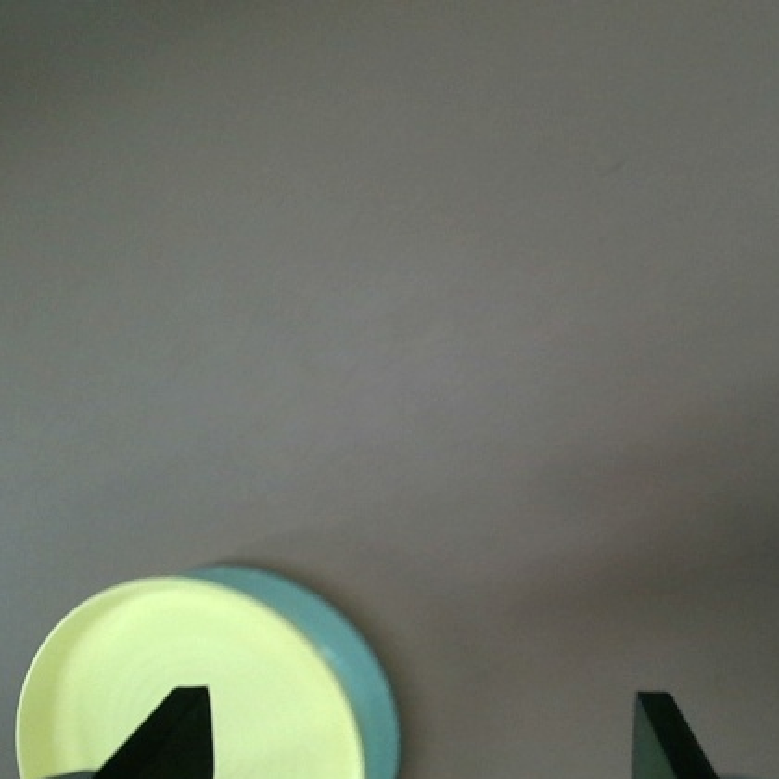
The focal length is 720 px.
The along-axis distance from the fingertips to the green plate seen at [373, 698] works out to 18 centimetres.
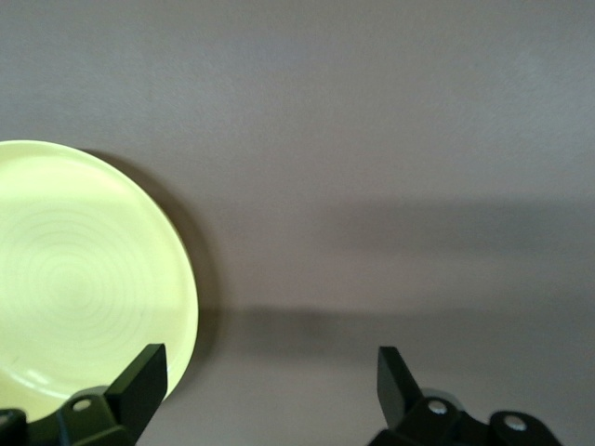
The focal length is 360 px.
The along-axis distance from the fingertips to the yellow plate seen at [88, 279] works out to 7 centimetres.
